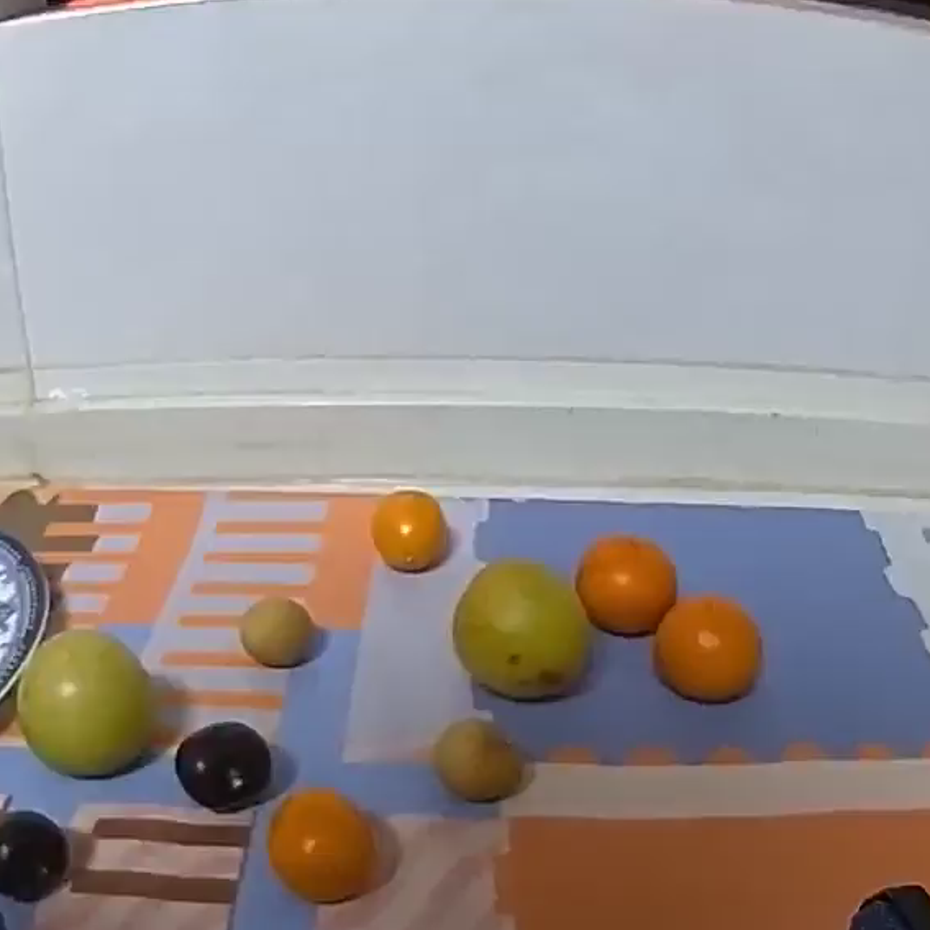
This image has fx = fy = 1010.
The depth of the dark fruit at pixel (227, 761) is 31 centimetres.
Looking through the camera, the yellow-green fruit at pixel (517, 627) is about 35 centimetres away.
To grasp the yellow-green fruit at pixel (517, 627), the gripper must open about 5 centimetres.
